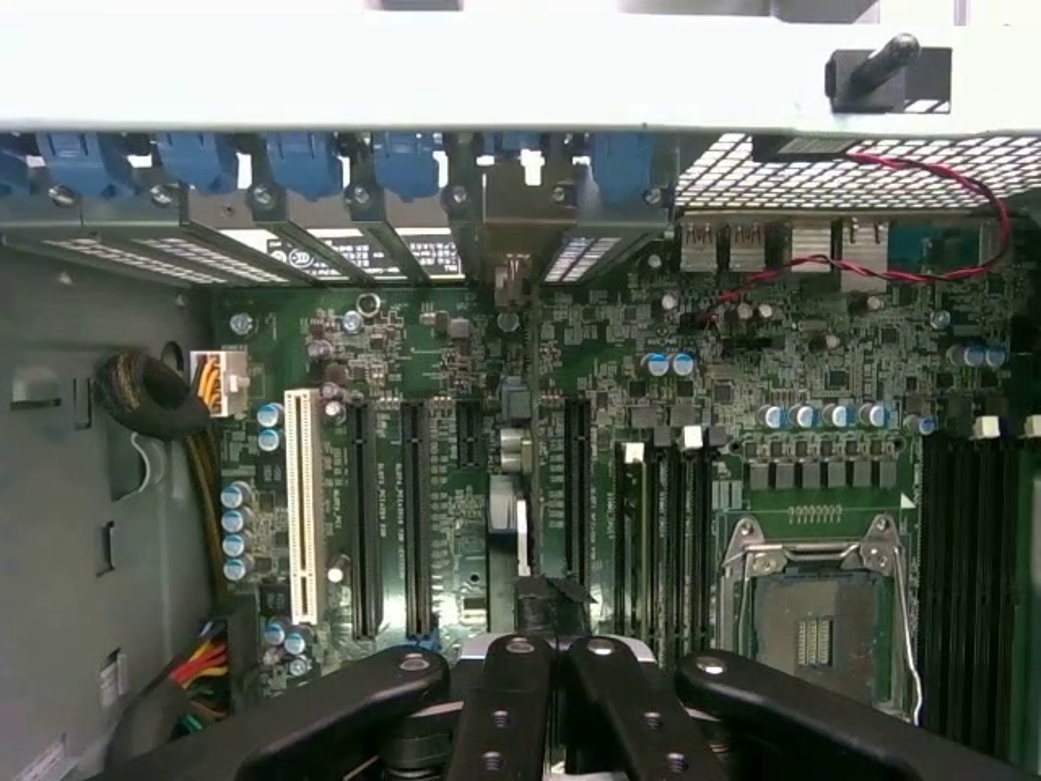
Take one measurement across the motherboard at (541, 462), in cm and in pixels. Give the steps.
Actual size ≈ 27.6 cm
Endpoints: (221, 450), (926, 477)
Size in pixels = √((926 − 221)² + (477 − 450)²) = 706 px
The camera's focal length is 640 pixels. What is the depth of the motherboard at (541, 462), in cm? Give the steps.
Distance = focal length × actual size / size in pixels = 640 × 27.6 / 706 = 25.0 cm
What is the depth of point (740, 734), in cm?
9.5
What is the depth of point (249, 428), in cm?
24.0
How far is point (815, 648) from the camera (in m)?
0.254
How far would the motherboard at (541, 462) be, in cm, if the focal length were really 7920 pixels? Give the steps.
Distance = focal length × actual size / size in pixels = 7920 × 27.6 / 706 = 309.6 cm
